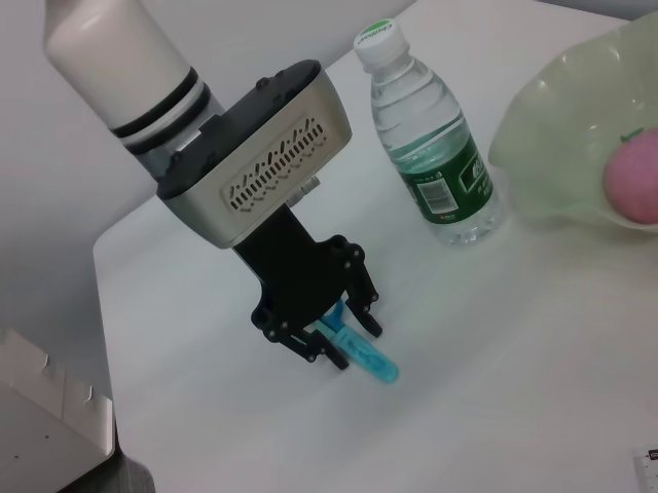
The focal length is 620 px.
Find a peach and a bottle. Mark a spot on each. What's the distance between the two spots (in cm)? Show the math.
Peach: pixel (632, 182), depth: about 38.8 cm
Bottle: pixel (431, 139), depth: about 42.5 cm
Offset across the image: about 12.3 cm
Depth offset = 42.5 - 38.8 = 3.7 cm
Straight-line distance = sqrt(offset across the image^2 + depth offset^2) = sqrt(12.3^2 + 3.7^2) = 12.8 cm
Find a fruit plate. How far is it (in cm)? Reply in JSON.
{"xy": [555, 135], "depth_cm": 48.3}
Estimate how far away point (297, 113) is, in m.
0.310
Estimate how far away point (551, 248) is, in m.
0.443
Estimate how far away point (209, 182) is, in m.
0.304
